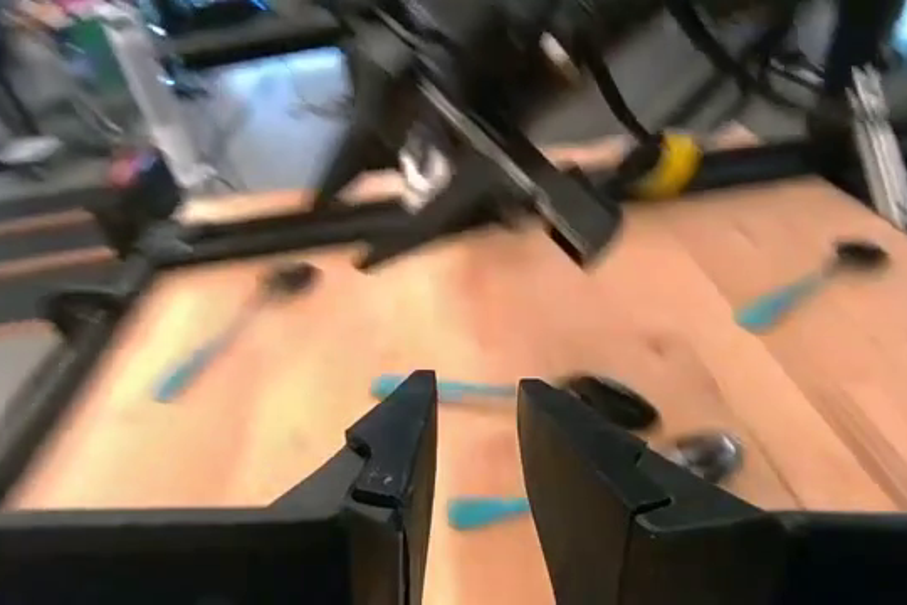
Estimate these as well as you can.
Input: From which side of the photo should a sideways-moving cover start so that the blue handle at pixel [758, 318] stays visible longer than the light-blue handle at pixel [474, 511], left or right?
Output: left
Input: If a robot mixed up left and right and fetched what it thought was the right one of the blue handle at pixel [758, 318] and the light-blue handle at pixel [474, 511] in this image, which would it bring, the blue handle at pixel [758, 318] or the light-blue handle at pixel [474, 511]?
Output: the light-blue handle
